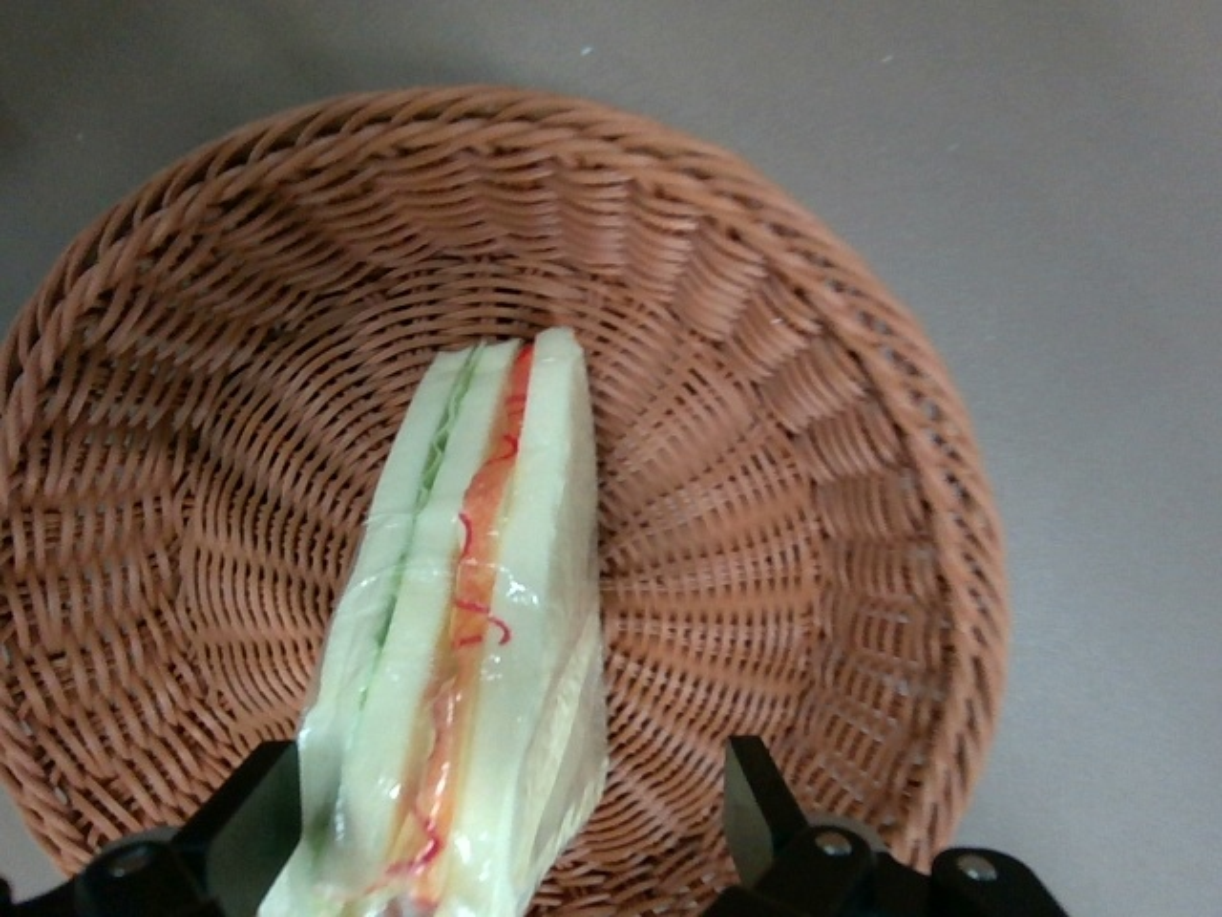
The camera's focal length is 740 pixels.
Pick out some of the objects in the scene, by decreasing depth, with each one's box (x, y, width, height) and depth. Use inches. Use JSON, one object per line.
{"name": "brown wicker basket", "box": [0, 88, 1008, 827], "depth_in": 9.2}
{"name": "wrapped sandwich", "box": [262, 329, 345, 588], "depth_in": 5.7}

